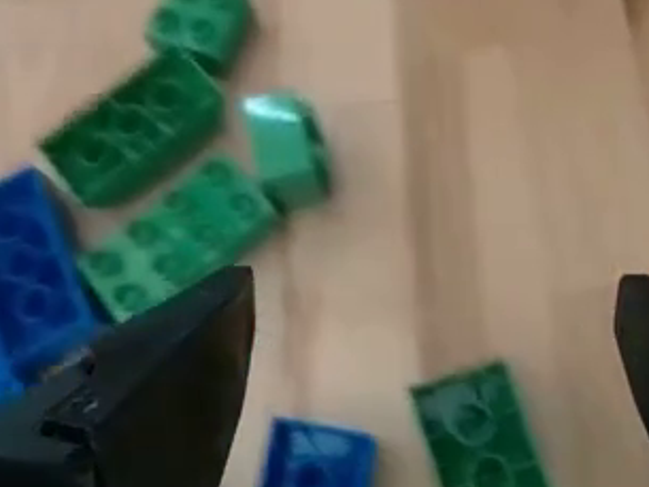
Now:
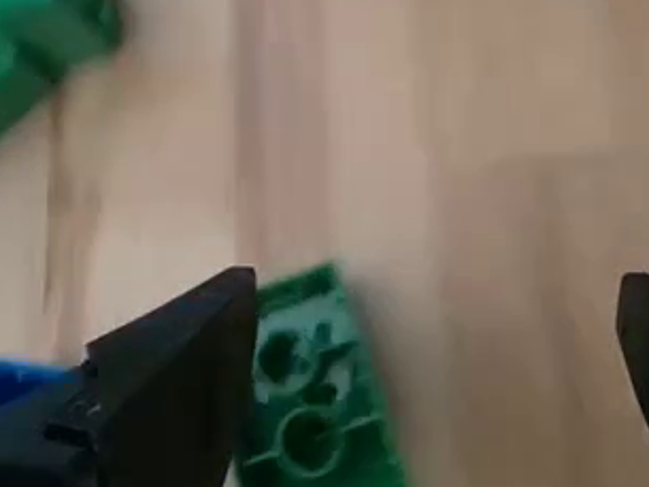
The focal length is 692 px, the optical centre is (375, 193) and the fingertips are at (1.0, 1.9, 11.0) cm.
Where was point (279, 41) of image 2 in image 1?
[441, 199]
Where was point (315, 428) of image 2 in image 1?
[493, 468]
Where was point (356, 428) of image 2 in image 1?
[521, 470]
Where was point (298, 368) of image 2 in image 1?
[482, 429]
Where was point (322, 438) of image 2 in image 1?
[497, 475]
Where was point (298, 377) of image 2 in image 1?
[482, 435]
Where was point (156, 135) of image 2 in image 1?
[356, 264]
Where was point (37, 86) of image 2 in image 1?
[272, 225]
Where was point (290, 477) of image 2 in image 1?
out of view
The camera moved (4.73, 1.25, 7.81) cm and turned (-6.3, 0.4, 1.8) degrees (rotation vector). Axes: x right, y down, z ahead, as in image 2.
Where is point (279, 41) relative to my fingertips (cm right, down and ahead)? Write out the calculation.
Match in image 1: (441, 199)
Lens distortion: small
With the camera's turn undone = (441, 199) rotated by (6.3, -0.4, -1.8) degrees = (435, 121)
Shift in x = 435 − 279 = 156 px
Pixels from centre = 435 − 375 = 60 px
Depth = (focal length × move right − pixels from centre × move ahead) / shift = (692 × 4.73 − 60 × 7.81) / 156 = (3273.16 − 468.6) / 156 = 2804.56 / 156 = 18.0 cm
Right of the camera = (x − centre x) × depth / focal length = (279 − 375) × 18.0 / 692 = -2.5 cm
Down from the camera = (y − centre y) × depth / focal length = (41 − 193) × 18.0 / 692 = -4.0 cm
From the fingertips = (right, down, depth) − fingertips = (-2.5, -4.0, 18.0) − (1.0, 1.9, 11.0) = (-3.5, -5.9, 7.0) cm
Between the fingers? no
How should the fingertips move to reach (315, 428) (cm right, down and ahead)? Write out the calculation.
Match in image 1: (493, 468)
Lens distortion: small
With the camera's turn undone = (493, 468) rotated by (6.3, -0.4, -1.8) degrees = (491, 379)
Shift in x = 491 − 315 = 176 px
Pixels from centre = 491 − 375 = 116 px
Depth = (focal length × move right − pixels from centre × move ahead) / shift = (692 × 4.73 − 116 × 7.81) / 176 = (3273.16 − 905.96) / 176 = 2367.2 / 176 = 13.4 cm
Right of the camera = (x − centre x) × depth / focal length = (315 − 375) × 13.4 / 692 = -1.2 cm
Down from the camera = (y − centre y) × depth / focal length = (428 − 193) × 13.4 / 692 = 4.6 cm
From the fingertips = (right, down, depth) − fingertips = (-1.2, 4.6, 13.4) − (1.0, 1.9, 11.0) = (-2.2, 2.7, 2.4) cm
Between the fingers? no
